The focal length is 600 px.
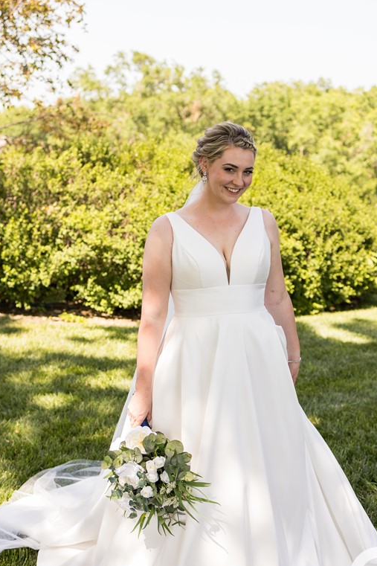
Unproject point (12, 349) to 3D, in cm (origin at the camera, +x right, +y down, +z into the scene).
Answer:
(-222, 83, 757)

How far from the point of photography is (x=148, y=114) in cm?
3526

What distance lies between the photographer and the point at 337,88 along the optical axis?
2068 inches

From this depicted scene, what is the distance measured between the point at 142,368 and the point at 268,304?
874 millimetres

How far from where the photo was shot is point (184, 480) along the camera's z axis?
2550 mm

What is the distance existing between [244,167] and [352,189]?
9.59m

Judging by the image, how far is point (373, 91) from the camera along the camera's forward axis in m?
44.9

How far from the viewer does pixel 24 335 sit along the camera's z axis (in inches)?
327

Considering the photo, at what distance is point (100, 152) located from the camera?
10.8 meters

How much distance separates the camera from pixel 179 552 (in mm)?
2787

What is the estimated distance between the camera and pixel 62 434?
4.97m

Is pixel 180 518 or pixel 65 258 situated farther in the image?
pixel 65 258

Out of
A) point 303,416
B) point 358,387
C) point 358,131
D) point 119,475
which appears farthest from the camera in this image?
point 358,131

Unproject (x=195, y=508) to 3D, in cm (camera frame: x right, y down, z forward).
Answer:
(3, 105, 282)

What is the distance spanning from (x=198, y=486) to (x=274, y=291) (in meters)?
1.21

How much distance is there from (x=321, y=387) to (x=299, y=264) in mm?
4136

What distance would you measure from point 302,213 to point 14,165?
4.86 meters

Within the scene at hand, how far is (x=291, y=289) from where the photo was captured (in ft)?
33.5

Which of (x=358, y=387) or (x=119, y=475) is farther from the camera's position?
(x=358, y=387)

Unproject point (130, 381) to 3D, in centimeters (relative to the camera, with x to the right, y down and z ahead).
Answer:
(-61, 104, 637)

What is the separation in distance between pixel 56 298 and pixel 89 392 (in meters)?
4.10

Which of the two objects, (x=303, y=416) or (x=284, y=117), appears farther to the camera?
(x=284, y=117)

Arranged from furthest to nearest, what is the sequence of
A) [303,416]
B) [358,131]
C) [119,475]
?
[358,131] → [303,416] → [119,475]
